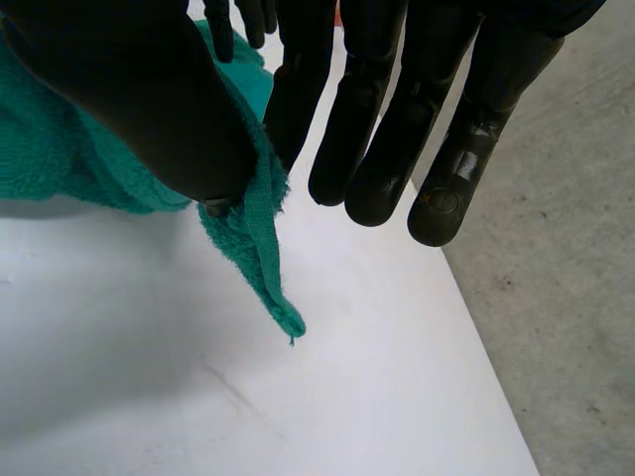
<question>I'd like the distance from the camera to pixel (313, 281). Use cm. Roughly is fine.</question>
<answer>37 cm</answer>
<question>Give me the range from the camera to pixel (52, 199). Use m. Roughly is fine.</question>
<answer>0.23 m</answer>
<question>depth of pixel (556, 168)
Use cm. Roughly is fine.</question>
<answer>58 cm</answer>
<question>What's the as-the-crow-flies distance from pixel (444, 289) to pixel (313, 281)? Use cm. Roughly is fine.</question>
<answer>32 cm</answer>
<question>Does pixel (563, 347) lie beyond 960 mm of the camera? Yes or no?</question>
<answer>No</answer>
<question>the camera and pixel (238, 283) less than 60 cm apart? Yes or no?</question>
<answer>Yes</answer>
